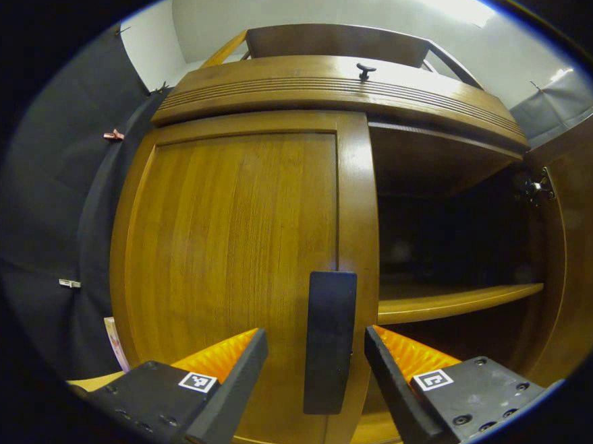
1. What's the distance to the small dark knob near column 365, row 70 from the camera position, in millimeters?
191 millimeters
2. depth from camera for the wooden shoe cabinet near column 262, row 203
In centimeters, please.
17.6 centimeters
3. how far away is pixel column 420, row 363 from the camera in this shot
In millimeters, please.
72 millimeters
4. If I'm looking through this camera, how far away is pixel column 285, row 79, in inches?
8.1 inches
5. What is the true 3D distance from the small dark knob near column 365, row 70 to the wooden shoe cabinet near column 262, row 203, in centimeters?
22.3 centimeters
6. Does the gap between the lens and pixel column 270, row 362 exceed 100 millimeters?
yes
